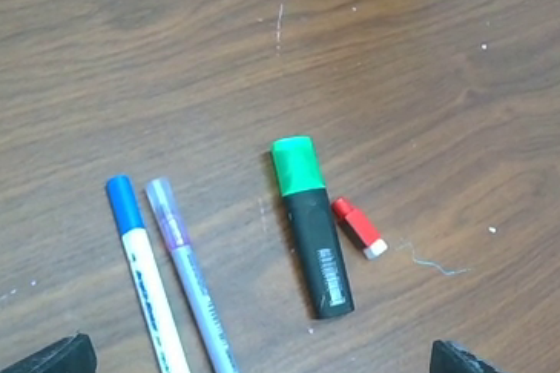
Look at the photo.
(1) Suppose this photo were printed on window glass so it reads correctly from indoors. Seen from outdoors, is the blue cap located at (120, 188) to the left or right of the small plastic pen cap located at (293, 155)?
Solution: right
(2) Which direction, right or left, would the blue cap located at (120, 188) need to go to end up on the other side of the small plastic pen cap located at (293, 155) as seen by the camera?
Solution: right
